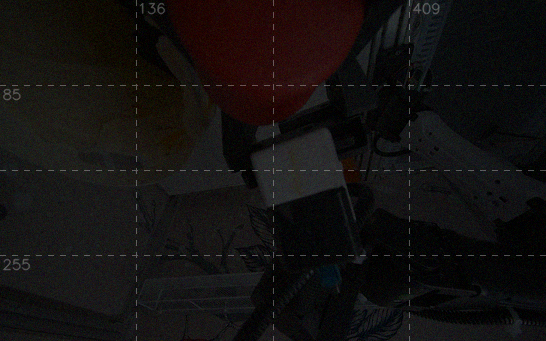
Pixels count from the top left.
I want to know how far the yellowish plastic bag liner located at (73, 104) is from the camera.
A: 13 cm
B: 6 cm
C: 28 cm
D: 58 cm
C
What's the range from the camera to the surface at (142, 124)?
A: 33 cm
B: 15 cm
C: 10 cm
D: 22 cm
A
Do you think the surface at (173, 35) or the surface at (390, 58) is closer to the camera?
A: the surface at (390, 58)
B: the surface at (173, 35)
B
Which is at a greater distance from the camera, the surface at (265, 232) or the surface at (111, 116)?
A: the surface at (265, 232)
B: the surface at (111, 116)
A
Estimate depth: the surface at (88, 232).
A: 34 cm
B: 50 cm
B
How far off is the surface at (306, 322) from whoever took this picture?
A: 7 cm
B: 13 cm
B
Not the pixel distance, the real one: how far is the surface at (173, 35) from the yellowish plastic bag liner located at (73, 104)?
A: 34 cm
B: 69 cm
A
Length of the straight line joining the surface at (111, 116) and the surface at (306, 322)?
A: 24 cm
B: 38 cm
B
